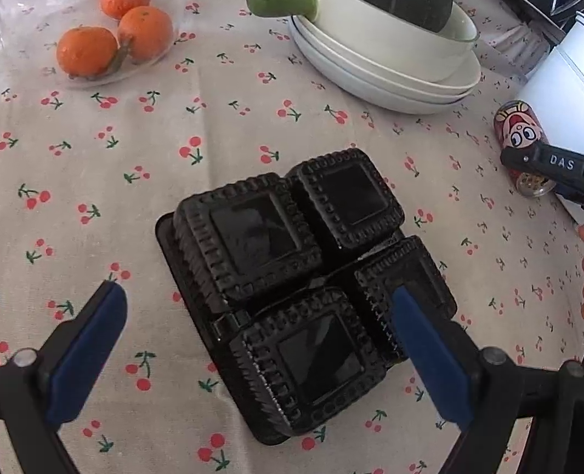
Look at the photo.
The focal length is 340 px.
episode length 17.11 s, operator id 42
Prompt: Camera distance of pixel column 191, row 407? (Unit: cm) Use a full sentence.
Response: Pixel column 191, row 407 appears at a camera distance of 12.2 centimeters.

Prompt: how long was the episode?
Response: 17.11 s

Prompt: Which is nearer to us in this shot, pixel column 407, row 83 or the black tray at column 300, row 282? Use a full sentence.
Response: Out of pixel column 407, row 83 and the black tray at column 300, row 282, closest to the camera is the black tray at column 300, row 282.

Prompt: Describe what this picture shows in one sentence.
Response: A gripper with blue fingertips is over a cherry-print tablecloth with a black plastic tray of four square compartments, surrounded by orange fruit in a clear bag, stacked white dishes and a can.

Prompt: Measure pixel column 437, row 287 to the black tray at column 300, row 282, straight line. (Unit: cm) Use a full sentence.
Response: distance from pixel column 437, row 287 to the black tray at column 300, row 282 is roughly 6.8 centimeters

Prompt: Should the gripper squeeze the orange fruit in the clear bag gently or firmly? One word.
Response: Gently

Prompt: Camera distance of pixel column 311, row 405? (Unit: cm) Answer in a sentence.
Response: The camera's distance to pixel column 311, row 405 comes out to 11.0 centimeters.

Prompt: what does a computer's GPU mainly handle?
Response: Graphics and parallel computation

